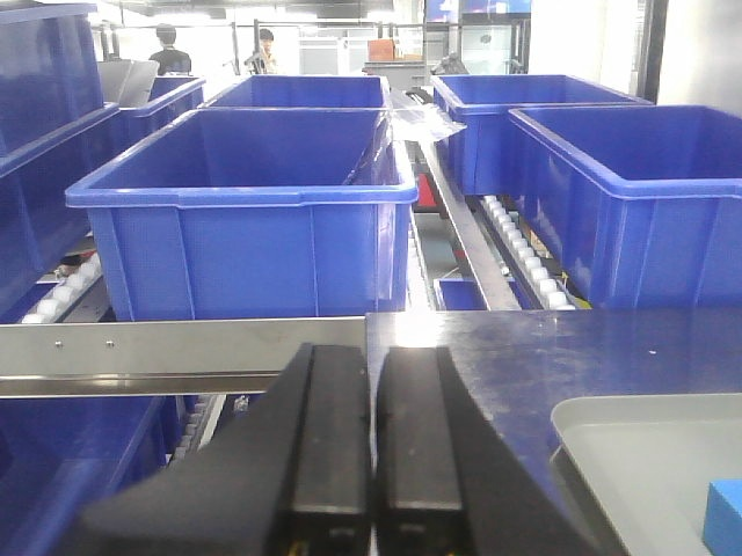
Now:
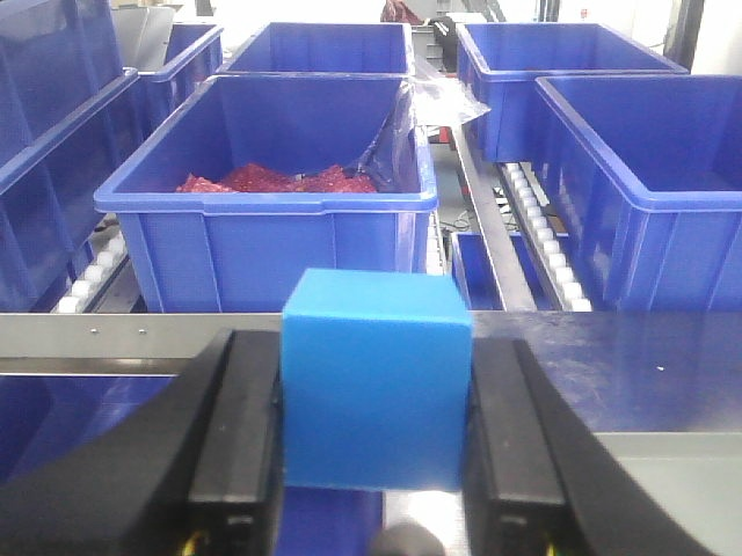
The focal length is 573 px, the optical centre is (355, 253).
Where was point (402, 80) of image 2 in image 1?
[380, 112]
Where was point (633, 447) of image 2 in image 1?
[631, 411]
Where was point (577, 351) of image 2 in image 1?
[566, 340]
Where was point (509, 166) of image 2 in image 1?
[487, 198]
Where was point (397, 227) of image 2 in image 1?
[377, 220]
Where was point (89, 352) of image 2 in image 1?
[52, 368]
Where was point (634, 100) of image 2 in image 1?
[604, 129]
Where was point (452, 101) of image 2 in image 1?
[427, 123]
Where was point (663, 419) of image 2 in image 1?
[660, 393]
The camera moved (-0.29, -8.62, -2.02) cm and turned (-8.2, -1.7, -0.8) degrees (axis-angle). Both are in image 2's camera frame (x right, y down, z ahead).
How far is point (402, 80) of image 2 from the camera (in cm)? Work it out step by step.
In image 1: (380, 112)
Lens distortion: small
With the camera's turn undone = (380, 112) rotated by (8.2, 1.7, 0.8) degrees = (401, 21)
Shift in y = 21 - 80 = -59 px
Pixels from centre = 21 - 253 = -232 px
Depth = (focal length * move down - pixels from centre * move ahead) / shift = (573 * (-8.62) - (-232) * (-2.02)) / (-59) = (-4939.26 - 468.64) / (-59) = -5407.9 / (-59) = 91.7 cm
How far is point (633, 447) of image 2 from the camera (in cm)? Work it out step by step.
In image 1: (631, 411)
Lens distortion: small
With the camera's turn undone = (631, 411) rotated by (8.2, 1.7, 0.8) degrees = (642, 331)
Shift in y = 331 - 447 = -116 px
Pixels from centre = 331 - 253 = 78 px
Depth = (focal length * move down - pixels from centre * move ahead) / shift = (573 * (-8.62) - 78 * (-2.02)) / (-116) = (-4939.26 - (-157.56)) / (-116) = -4781.7 / (-116) = 41.2 cm
